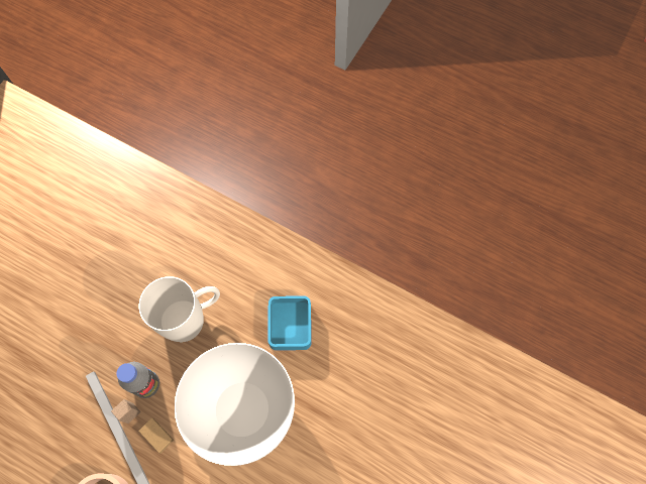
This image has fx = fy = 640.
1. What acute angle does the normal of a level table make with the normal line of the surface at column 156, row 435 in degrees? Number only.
1
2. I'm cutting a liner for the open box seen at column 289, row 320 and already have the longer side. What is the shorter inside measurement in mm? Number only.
69
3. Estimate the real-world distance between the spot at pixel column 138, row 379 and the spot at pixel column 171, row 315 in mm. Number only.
167
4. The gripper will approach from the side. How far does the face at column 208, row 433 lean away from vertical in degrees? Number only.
42
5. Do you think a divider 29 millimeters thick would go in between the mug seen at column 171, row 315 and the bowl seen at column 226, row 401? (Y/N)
Y
